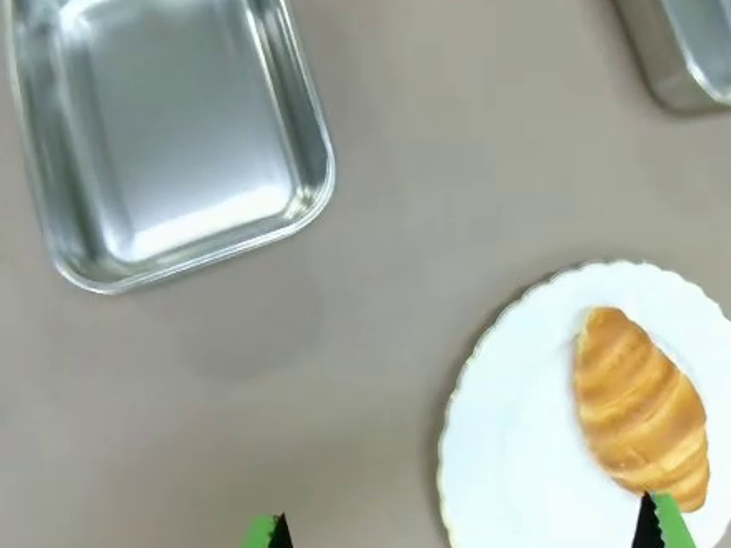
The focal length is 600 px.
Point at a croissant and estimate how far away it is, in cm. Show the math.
Position in the image: (641, 407)
Edges: (593, 459), (683, 372)
Apparent span = √((683 − 593)² + (459 − 372)²) = 125 px
Real span ≈ 7.0 cm
Distance from the camera = focal length × real span ÷ apparent span = 600 × 7.0 ÷ 125 = 33.6 cm
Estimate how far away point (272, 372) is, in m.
0.299
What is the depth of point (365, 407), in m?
0.312
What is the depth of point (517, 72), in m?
0.317
